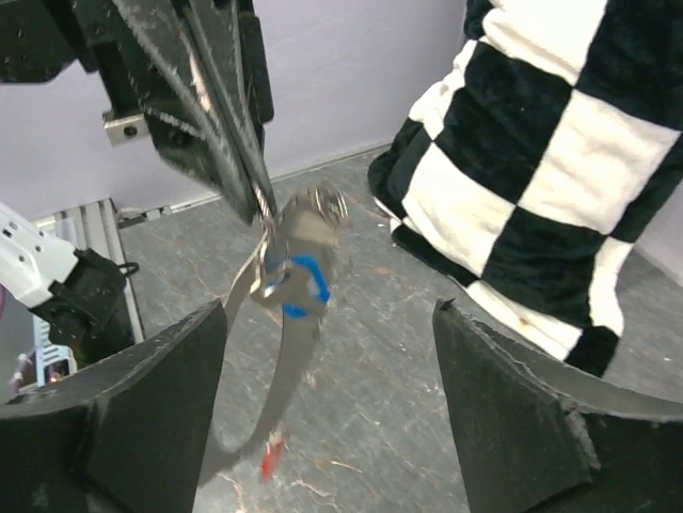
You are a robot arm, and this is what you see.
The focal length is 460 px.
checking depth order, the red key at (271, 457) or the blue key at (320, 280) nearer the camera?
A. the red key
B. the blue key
B
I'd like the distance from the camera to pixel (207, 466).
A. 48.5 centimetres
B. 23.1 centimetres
A
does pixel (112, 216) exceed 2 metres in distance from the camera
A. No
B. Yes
A
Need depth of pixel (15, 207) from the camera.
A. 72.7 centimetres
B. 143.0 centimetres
A
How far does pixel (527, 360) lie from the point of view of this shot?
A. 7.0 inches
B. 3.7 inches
B
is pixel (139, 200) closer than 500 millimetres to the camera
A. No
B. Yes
A
